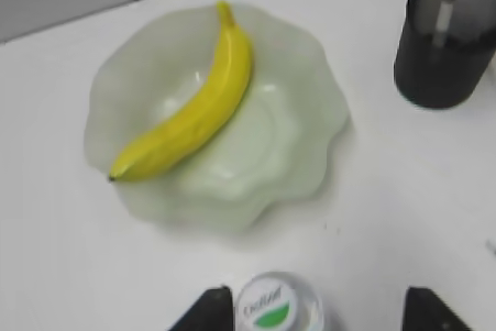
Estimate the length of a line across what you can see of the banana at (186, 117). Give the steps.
Actual size ≈ 15.5 cm
Opposite edges: (147, 179), (242, 31)
Size in pixels = √((242 − 147)² + (179 − 31)²) = 176 px
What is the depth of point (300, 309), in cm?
30.0
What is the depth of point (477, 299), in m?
0.447
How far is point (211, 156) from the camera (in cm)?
49.1
